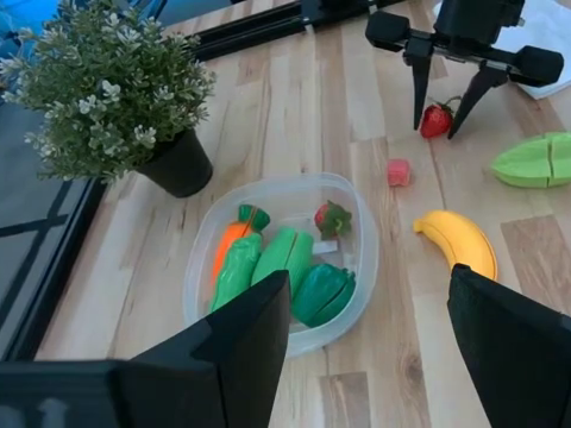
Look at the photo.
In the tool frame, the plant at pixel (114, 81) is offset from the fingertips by 21 cm to the left, 5 cm up and 27 cm forward.
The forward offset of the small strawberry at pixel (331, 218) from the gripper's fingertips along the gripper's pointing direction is 24 cm.
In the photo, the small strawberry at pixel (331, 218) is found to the left of the gripper.
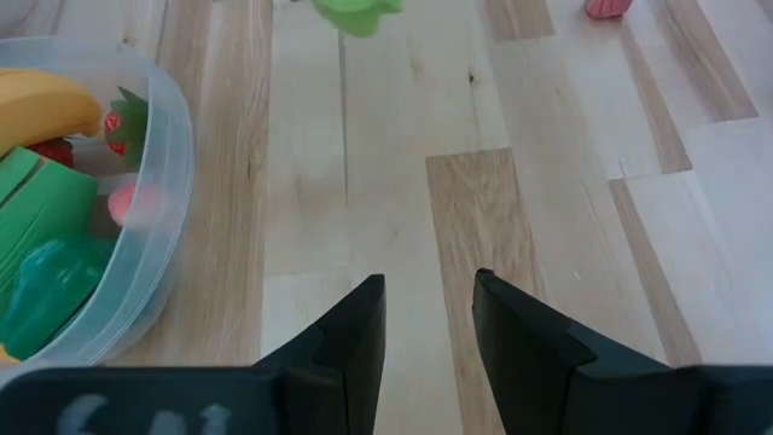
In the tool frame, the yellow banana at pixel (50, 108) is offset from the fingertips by 17 cm to the left, 4 cm up and 9 cm forward.
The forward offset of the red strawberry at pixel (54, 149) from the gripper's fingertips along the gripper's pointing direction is 10 cm.
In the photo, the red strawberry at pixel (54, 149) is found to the left of the gripper.
